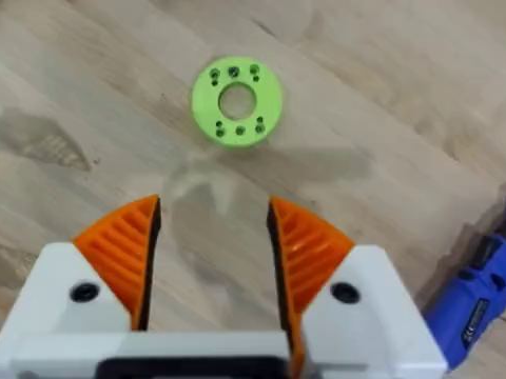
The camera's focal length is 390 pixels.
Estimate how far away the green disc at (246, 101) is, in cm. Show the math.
Physical size ~ 8.8 cm
Edge pixels: (192, 101), (281, 101)
Size in pixels = 281 - 192 = 89 px
Distance = focal length * physical size / size in pixels = 390 * 8.8 / 89 = 38.6 cm
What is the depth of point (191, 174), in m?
0.404
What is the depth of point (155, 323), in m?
0.416
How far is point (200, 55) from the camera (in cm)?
39.5
